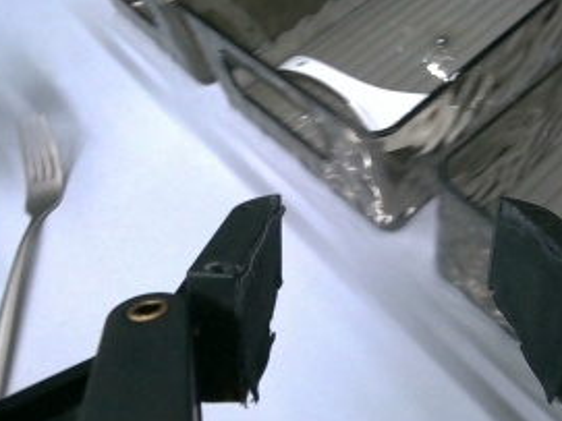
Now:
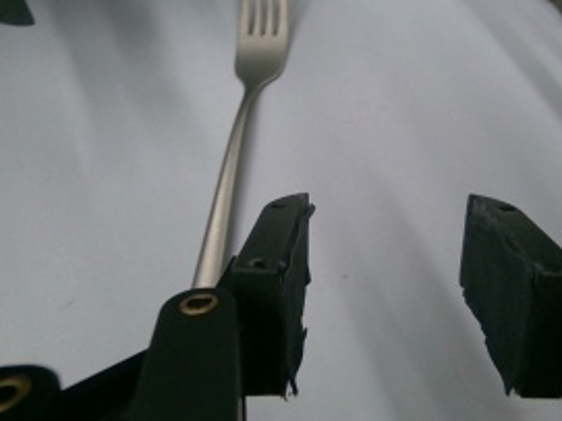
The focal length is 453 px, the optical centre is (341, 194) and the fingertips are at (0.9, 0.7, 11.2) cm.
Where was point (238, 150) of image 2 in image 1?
[21, 264]
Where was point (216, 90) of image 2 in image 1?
[11, 227]
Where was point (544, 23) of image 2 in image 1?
[243, 131]
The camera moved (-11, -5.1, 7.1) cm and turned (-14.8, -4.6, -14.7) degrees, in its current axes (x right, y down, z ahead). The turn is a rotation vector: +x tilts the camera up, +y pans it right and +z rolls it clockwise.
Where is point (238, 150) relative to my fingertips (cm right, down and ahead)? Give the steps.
Match in image 1: (21, 264)
Lens distortion: small
Without the rotation = (21, 264) rotated by (14.8, 4.6, 14.7) degrees = (76, 71)
Shift in x = 76 − 238 = -162 px
Pixels from centre = 76 − 341 = -265 px
Depth = (focal length × move right − pixels from centre × move ahead) / shift = (453 × (-11) − (-265) × 7.1) / (-162) = (-4983 − (-1881.5)) / (-162) = -3101.5 / (-162) = 19.1 cm
Right of the camera = (x − centre x) × depth / focal length = (238 − 341) × 19.1 / 453 = -4.3 cm
Down from the camera = (y − centre y) × depth / focal length = (150 − 194) × 19.1 / 453 = -1.9 cm
Offset = (right, down, depth) − fingertips = (-4.3, -1.9, 19.1) − (0.9, 0.7, 11.2) = (-5.2, -2.6, 7.9) cm
Between the fingers? no
